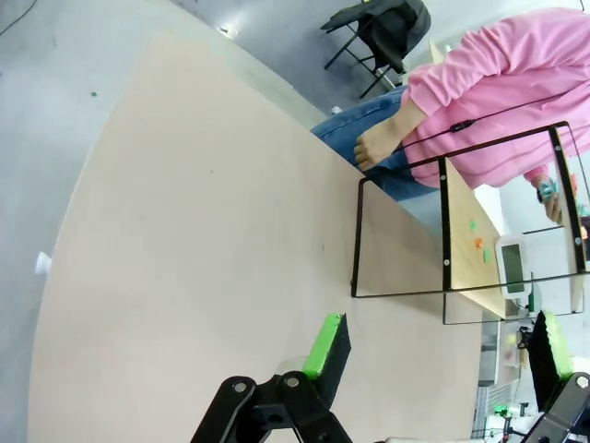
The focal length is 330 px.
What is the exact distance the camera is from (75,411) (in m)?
0.220

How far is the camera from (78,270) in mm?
264

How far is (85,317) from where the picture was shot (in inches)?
10.23

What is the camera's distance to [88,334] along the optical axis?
259mm

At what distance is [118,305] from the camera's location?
29.8 cm

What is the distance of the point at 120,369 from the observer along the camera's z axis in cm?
28.0

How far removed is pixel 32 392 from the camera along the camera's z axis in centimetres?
18.8

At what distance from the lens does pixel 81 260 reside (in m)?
0.268

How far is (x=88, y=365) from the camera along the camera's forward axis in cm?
24.9
